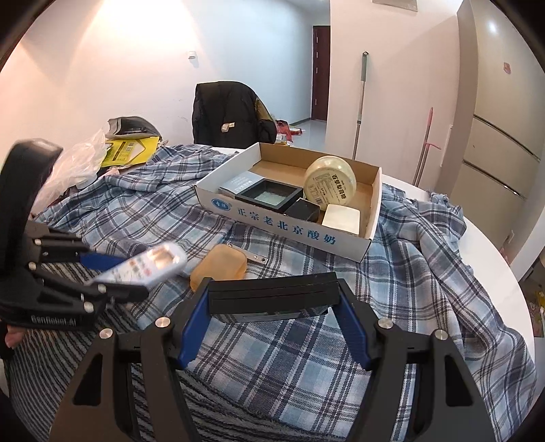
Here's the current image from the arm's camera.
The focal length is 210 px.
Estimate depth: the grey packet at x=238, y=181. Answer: ~31.9 cm
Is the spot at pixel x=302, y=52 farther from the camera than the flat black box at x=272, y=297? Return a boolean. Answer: true
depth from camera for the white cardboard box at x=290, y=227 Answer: ~23.7 cm
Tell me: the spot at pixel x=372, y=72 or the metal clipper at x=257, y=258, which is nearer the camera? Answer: the metal clipper at x=257, y=258
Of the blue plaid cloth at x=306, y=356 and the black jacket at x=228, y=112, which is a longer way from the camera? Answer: the black jacket
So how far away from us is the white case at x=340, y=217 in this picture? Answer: ~24.9 cm
